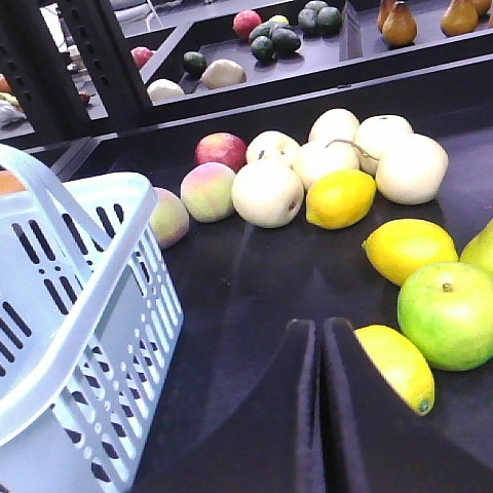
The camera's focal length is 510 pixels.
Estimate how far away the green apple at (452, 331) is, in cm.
38.2
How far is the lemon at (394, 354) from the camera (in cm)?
35.3
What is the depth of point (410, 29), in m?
1.10
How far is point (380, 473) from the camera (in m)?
0.06
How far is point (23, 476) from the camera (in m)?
0.27
